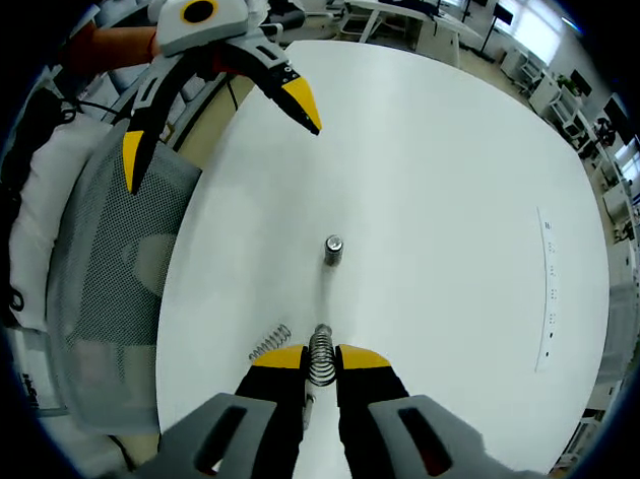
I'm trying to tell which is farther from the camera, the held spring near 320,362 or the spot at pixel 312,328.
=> The spot at pixel 312,328.
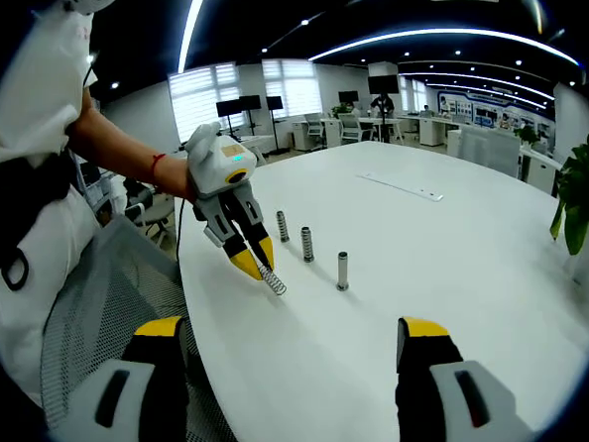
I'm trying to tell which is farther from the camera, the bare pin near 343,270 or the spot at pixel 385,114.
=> The spot at pixel 385,114.
